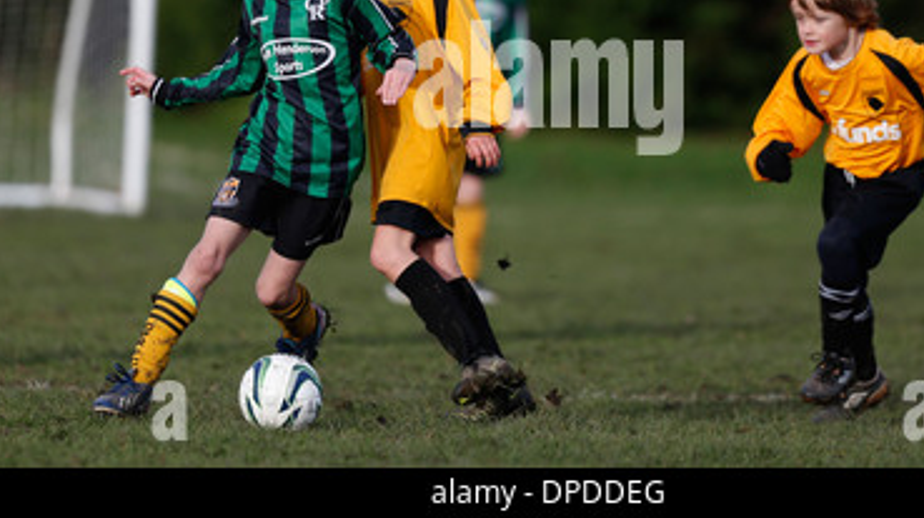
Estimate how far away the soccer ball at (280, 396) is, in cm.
1038.3
